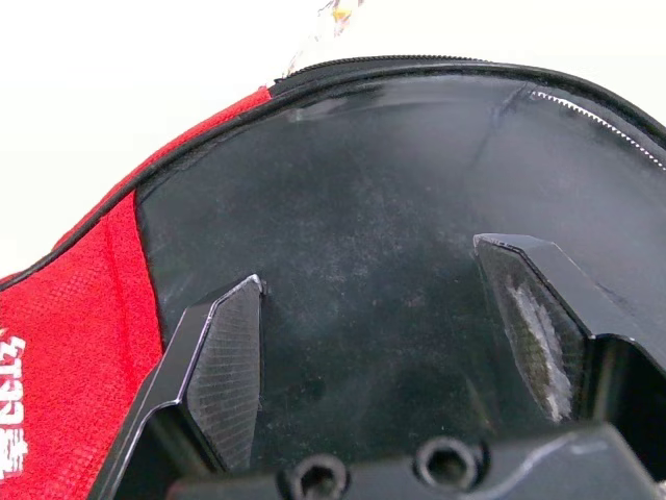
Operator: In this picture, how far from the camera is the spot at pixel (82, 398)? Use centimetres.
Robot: 9.6 cm
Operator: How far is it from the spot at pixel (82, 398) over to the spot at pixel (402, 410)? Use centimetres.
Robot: 7.6 cm
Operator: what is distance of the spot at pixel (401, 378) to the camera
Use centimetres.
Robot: 9.9 cm
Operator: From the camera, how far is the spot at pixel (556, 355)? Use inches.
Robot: 2.7 in
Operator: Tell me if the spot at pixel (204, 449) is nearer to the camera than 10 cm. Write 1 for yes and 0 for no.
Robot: 1
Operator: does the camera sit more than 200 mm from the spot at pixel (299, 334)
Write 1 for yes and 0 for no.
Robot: 0
